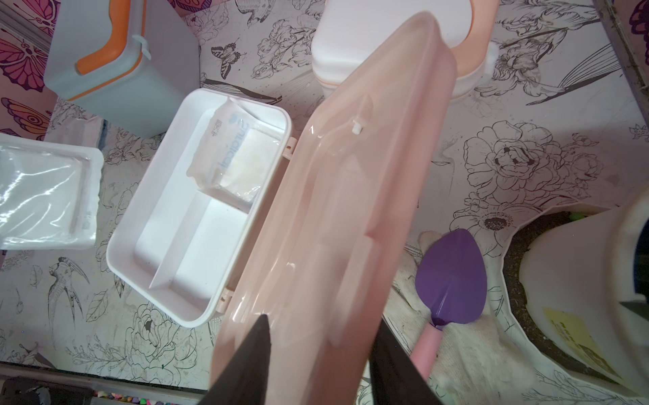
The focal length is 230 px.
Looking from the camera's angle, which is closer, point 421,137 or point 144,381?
point 421,137

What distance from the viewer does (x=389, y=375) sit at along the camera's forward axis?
0.067 meters

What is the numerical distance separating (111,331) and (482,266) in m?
0.564

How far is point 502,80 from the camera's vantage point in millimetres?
317

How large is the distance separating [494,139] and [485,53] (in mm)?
154

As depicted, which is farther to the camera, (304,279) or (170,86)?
(170,86)

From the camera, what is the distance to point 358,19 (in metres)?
0.214

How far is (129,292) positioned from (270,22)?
0.543 m

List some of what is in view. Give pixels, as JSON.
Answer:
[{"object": "pink lid", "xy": [350, 192]}]

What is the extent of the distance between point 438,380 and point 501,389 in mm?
58

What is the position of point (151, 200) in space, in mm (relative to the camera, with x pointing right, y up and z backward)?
(-198, -2, -271)

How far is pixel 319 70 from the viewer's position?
228 millimetres

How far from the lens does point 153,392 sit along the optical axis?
337 mm

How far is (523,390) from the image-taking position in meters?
0.228

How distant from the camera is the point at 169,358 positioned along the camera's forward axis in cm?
34.2

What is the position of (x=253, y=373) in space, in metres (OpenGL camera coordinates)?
(-0.020, -0.051, -0.071)

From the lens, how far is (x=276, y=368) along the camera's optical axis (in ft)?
0.397

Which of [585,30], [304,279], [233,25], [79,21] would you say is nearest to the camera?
[304,279]
